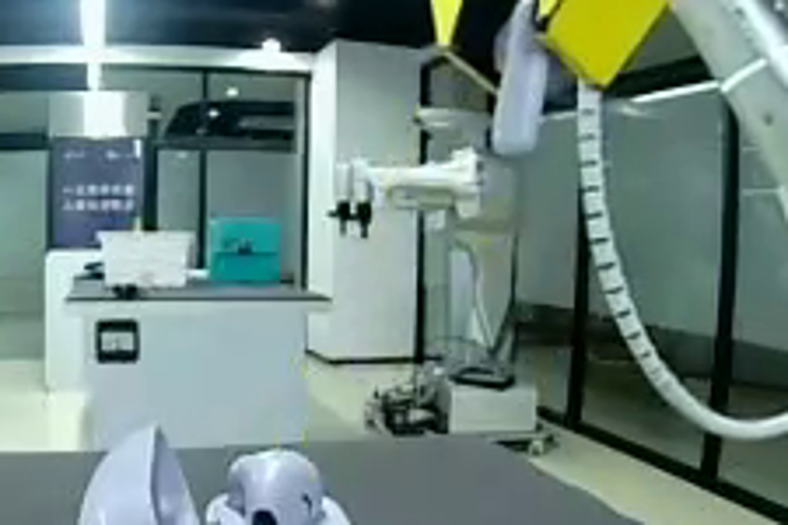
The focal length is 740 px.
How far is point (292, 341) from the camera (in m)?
2.607
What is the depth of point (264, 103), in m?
4.802
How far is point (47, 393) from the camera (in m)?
3.726
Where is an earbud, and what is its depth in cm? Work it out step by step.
Location: (274, 481)
Endpoints: (229, 495), (320, 495)
Size in pixels = 320 − 229 = 91 px
Physical size ≈ 1.5 cm
Depth = focal length × physical size ÷ size in pixels = 740 × 1.5 ÷ 91 = 12.2 cm
